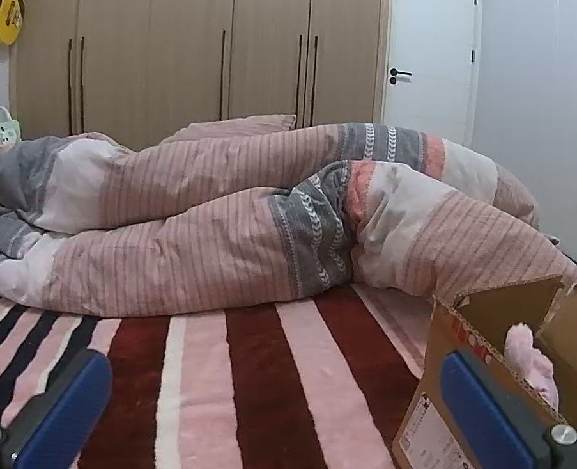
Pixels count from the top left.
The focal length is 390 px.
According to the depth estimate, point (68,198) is 22.9 inches from the camera.
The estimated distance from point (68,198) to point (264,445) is 19.8 inches.
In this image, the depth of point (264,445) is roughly 12.8 inches.
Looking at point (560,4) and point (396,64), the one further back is point (396,64).
